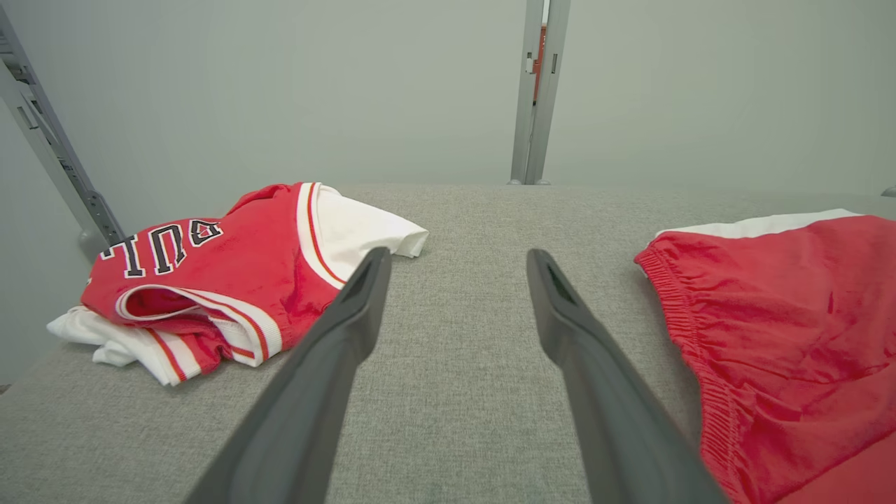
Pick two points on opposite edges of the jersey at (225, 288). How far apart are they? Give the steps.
Real span ≈ 26.2 cm
Opposite edges: (73, 342), (414, 223)
Span in the image = sqrt((414 - 73)^2 + (342 - 223)^2) = 361 px
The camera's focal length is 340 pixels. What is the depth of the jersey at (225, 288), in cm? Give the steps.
Distance from the camera = focal length * real span / span in the image = 340 * 26.2 / 361 = 24.7 cm
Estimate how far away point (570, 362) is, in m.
0.07
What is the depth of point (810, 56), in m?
0.64
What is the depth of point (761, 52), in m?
0.64
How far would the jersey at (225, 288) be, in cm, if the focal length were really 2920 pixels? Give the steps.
Distance from the camera = focal length * real span / span in the image = 2920 * 26.2 / 361 = 211.9 cm
